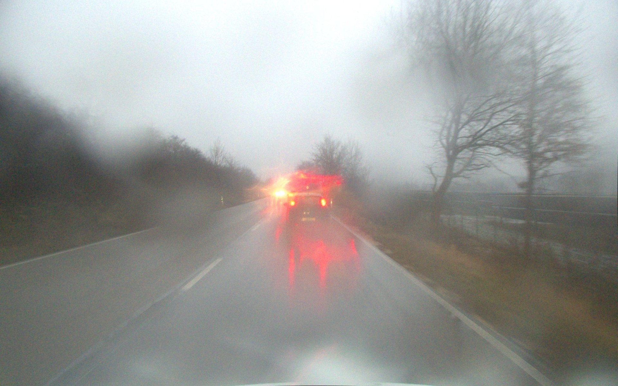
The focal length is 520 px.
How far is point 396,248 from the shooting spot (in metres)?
13.5

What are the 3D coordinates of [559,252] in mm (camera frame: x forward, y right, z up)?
(13766, 6511, -1586)

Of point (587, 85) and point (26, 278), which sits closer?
point (26, 278)

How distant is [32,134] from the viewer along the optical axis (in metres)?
20.4

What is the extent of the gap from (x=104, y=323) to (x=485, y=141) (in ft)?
71.1

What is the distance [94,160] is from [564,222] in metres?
22.0

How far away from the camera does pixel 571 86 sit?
61.3 ft

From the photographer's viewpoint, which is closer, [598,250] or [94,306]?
[94,306]

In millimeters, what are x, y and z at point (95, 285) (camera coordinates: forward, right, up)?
(8447, -3547, -1484)

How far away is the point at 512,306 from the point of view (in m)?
7.33

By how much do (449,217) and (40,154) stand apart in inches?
738

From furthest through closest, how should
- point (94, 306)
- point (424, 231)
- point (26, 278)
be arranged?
point (424, 231), point (26, 278), point (94, 306)

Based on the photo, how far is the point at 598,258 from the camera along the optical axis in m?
13.5

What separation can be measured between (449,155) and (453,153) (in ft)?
2.24

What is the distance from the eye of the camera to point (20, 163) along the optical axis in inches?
749

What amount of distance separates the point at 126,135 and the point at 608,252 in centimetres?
2735

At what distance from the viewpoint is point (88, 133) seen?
2720 cm

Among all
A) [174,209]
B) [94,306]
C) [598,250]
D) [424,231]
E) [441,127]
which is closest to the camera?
[94,306]

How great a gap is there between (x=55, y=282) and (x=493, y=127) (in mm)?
23693

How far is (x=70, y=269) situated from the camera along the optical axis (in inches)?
405

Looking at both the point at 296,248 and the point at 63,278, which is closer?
the point at 63,278

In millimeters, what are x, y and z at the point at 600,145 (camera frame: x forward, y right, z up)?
(16765, 9237, 1363)

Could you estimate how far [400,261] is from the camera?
38.4 ft
